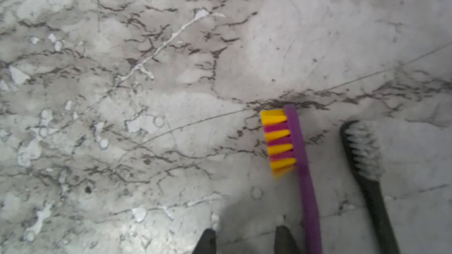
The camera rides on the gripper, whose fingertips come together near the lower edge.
Operator: Teleop question: on the wrist feed, do I drive up or down to aim at the black toothbrush at x=375, y=197?
Robot: Up
Operator: how much do we shift the wrist sideways to center the fingers on the black toothbrush at x=375, y=197
Robot: Right by 5.1 cm
Operator: Along the gripper's own up/down axis, how far is the purple toothbrush at x=304, y=169 from the gripper's pointing line?
Robot: Up by 2.8 cm
Operator: Determine the axial distance between the fingertips and the purple toothbrush at x=304, y=169.
Robot: ~1.0 cm
Operator: Find the left/right offset of the purple toothbrush at x=304, y=169 relative to the tips of the gripper.
Robot: Right by 2.3 cm
